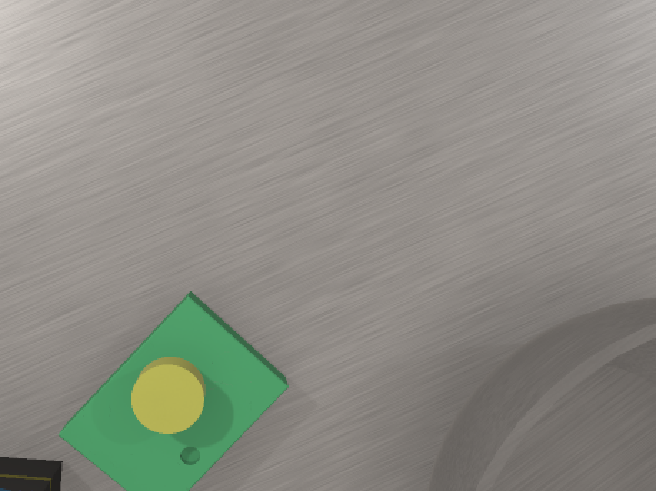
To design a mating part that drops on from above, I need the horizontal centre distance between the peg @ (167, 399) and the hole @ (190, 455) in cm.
2.6
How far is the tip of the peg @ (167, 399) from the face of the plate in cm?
1.1
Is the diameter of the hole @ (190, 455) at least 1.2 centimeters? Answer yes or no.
no
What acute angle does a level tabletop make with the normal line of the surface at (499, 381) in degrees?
10
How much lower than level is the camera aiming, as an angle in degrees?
80
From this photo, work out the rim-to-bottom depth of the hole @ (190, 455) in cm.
0.3
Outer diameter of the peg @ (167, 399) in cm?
2.4
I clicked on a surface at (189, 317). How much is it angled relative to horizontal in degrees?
0
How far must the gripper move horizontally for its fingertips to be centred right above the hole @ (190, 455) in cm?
2.7
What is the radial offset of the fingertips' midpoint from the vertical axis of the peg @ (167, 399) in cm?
3.5
